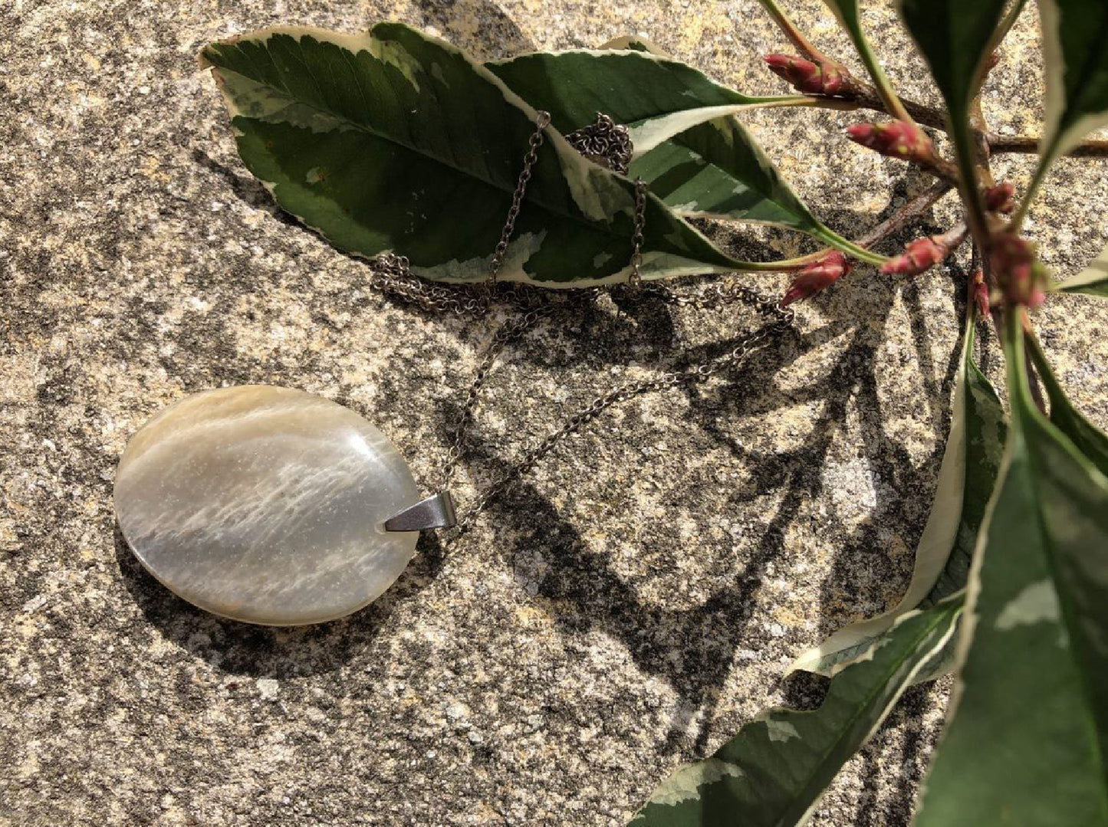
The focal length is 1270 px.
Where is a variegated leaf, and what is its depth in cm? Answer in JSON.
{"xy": [433, 161], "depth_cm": 16.3}
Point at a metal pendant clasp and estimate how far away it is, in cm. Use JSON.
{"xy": [425, 515], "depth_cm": 15.9}
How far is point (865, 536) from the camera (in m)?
0.169
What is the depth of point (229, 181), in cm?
17.0
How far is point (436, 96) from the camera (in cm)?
15.7
